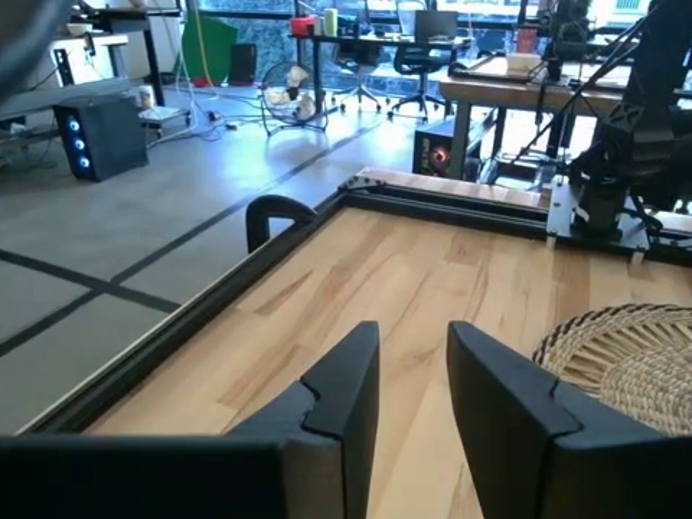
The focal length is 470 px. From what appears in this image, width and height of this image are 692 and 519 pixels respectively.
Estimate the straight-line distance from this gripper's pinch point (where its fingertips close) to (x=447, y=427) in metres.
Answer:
0.288

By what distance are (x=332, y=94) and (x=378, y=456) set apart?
5.083 m

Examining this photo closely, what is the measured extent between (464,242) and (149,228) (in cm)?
252.3

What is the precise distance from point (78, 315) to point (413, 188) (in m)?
1.810

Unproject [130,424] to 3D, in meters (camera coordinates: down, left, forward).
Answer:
(0.131, 0.170, 0.376)

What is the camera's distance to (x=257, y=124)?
4824mm

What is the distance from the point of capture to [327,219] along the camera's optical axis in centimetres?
70.5

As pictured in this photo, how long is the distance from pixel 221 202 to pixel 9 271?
3.939 ft

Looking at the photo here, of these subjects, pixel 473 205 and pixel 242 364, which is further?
pixel 473 205

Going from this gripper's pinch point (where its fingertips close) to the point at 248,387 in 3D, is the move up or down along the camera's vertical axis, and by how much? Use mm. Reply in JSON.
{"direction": "down", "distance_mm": 91}

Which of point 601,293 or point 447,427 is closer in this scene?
point 447,427

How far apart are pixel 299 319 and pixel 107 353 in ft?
5.229

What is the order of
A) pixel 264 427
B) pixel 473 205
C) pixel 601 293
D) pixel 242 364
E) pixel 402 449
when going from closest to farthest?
pixel 264 427 < pixel 402 449 < pixel 242 364 < pixel 601 293 < pixel 473 205

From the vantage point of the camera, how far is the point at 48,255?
250.1cm

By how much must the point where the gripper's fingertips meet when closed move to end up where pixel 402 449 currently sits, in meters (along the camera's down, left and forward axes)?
(0.123, -0.027, 0.241)

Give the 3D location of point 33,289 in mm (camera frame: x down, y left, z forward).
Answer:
(137, 1437, 2222)

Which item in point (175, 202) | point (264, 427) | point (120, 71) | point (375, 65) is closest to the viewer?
point (264, 427)

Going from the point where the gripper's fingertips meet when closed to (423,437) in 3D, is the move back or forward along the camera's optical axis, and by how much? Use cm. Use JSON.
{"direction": "forward", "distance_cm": 24.9}

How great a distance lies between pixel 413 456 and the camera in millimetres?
342

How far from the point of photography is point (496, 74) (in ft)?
6.174

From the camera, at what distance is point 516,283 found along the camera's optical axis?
1.800 ft

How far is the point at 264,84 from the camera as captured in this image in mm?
4968

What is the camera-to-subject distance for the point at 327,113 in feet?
16.500

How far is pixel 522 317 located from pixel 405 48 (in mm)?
4361

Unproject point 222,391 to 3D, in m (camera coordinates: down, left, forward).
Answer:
(0.113, 0.105, 0.405)

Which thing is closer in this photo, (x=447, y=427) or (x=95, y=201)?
(x=447, y=427)

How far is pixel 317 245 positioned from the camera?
2.088 feet
